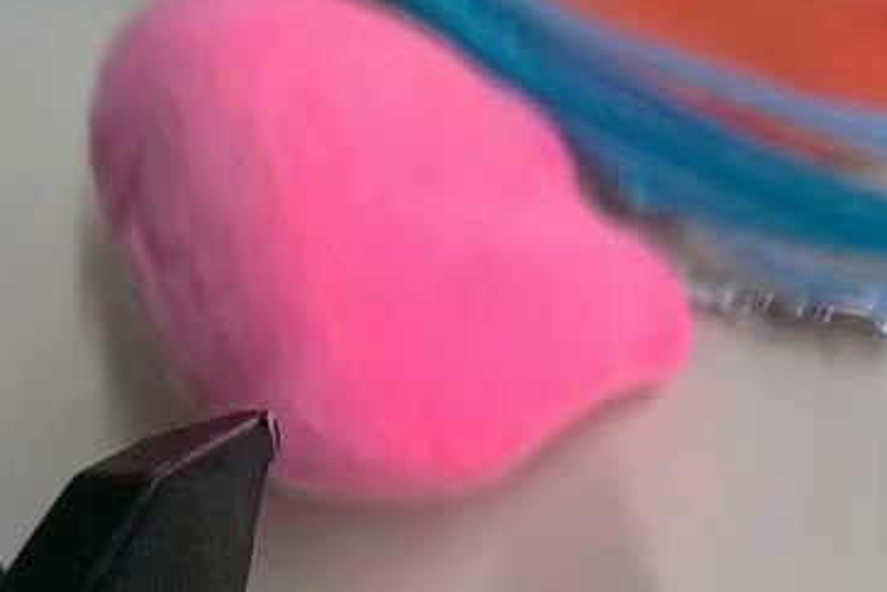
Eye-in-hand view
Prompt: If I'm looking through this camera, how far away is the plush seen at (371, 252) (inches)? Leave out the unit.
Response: 4.6

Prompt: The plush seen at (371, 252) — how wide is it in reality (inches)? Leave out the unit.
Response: 3.1

